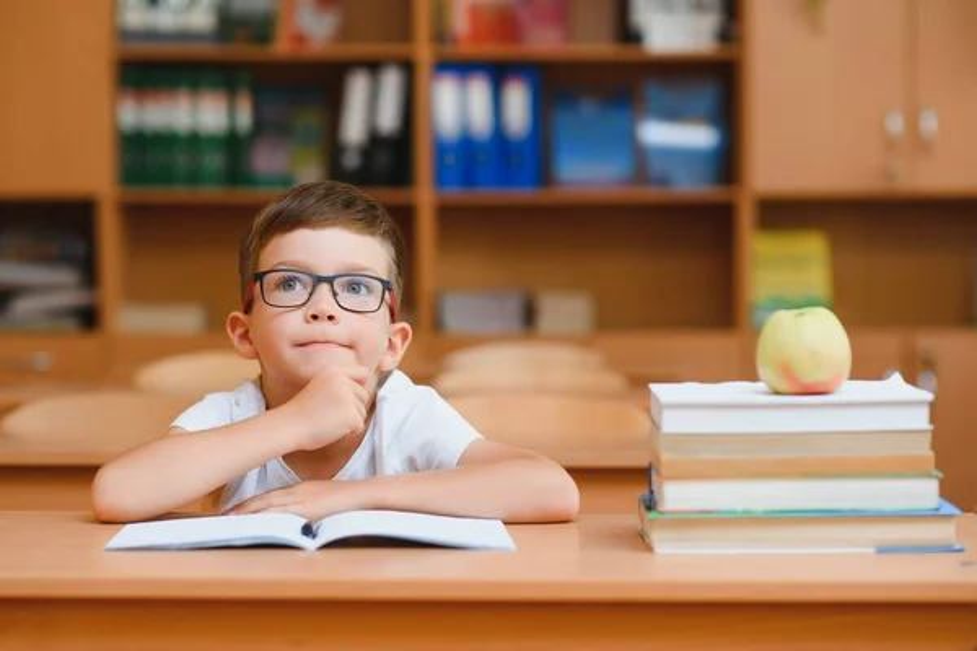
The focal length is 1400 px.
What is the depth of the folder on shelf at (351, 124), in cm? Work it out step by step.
Edges: (362, 66), (347, 181)
Real size ≈ 38.0 cm
Size in pixels = sqrt((362 - 347)^2 + (181 - 66)^2) = 116 px
Distance = focal length * real size / size in pixels = 1400 * 38.0 / 116 = 458.6 cm
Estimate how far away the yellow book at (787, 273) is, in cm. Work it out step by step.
Edges: (757, 229), (757, 329)
Real size ≈ 33.5 cm
Size in pixels = 329 - 229 = 100 px
Distance = focal length * real size / size in pixels = 1400 * 33.5 / 100 = 469.0 cm
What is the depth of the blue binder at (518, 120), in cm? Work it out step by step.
Edges: (518, 66), (521, 188)
Real size ≈ 39.9 cm
Size in pixels = sqrt((521 - 518)^2 + (188 - 66)^2) = 122 px
Distance = focal length * real size / size in pixels = 1400 * 39.9 / 122 = 457.9 cm
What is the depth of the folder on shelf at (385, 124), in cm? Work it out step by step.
Edges: (389, 62), (388, 185)
Real size ≈ 40.1 cm
Size in pixels = sqrt((389 - 388)^2 + (185 - 62)^2) = 123 px
Distance = focal length * real size / size in pixels = 1400 * 40.1 / 123 = 456.4 cm
